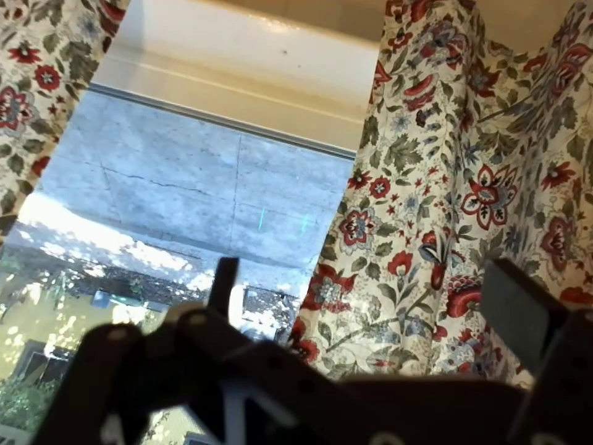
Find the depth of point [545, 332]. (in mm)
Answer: 128 millimeters.
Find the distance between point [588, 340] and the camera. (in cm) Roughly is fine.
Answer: 11 centimeters.
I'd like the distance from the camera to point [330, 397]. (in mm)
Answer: 82 millimeters.
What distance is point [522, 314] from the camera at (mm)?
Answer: 137 millimeters.
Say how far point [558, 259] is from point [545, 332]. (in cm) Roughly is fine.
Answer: 18 centimeters.
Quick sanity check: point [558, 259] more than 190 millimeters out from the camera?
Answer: Yes.
